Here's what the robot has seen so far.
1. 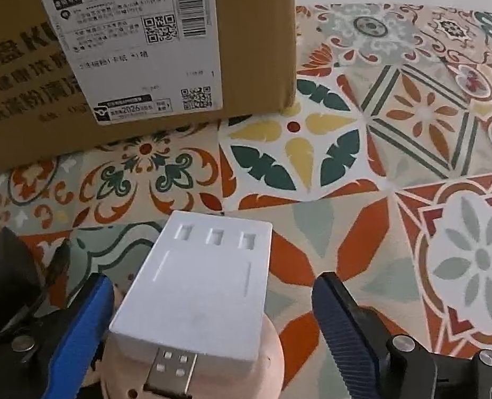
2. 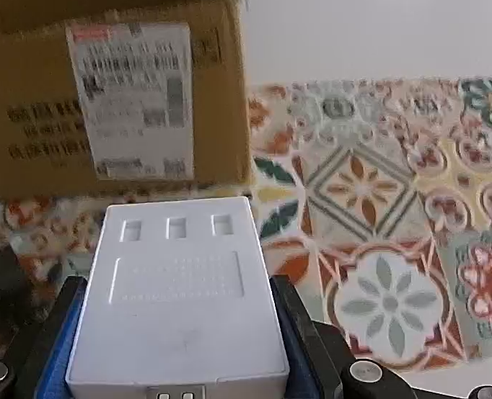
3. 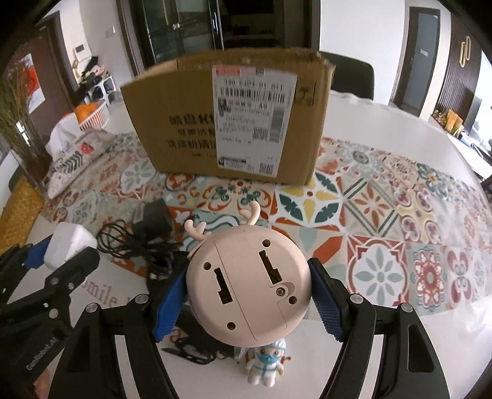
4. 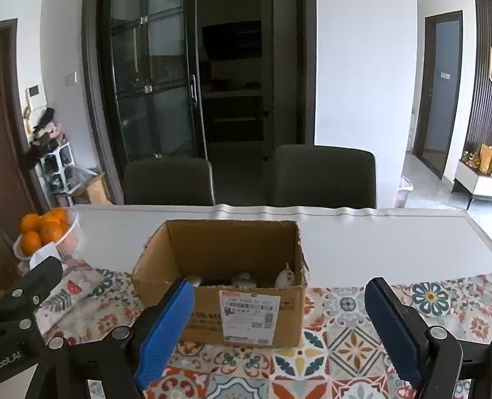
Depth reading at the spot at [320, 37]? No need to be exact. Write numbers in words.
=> one thousand one hundred thirty-one millimetres
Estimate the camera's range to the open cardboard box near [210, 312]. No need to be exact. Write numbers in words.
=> three hundred sixteen millimetres
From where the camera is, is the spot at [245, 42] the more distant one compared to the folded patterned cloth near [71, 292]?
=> yes
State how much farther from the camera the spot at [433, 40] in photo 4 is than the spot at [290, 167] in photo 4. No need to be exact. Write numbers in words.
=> one thousand three hundred ninety millimetres
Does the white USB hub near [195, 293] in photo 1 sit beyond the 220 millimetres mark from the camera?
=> no
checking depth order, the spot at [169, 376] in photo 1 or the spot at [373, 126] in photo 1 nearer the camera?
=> the spot at [169, 376] in photo 1
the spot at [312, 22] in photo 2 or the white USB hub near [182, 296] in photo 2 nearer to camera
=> the white USB hub near [182, 296] in photo 2
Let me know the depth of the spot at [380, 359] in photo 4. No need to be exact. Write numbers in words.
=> three hundred one millimetres
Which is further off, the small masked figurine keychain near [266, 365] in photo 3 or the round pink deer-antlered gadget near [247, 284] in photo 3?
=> the small masked figurine keychain
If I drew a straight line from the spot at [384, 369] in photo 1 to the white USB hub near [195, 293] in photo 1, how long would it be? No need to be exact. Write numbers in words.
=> sixty-seven millimetres
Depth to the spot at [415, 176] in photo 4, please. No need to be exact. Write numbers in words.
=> two thousand five hundred nineteen millimetres
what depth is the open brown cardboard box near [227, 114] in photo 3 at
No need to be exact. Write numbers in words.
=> one hundred seventy millimetres
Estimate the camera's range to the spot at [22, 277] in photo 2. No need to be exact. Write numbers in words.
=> two hundred sixty-three millimetres
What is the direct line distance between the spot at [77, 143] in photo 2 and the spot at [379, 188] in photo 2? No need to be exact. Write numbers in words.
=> two hundred thirty-three millimetres
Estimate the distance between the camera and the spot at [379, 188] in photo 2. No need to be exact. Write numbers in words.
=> three hundred forty-four millimetres
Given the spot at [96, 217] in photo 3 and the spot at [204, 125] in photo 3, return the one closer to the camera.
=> the spot at [204, 125] in photo 3
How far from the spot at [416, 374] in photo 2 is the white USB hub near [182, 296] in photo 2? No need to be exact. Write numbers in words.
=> two hundred six millimetres
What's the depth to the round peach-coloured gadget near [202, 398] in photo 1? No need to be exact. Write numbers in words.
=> one hundred millimetres
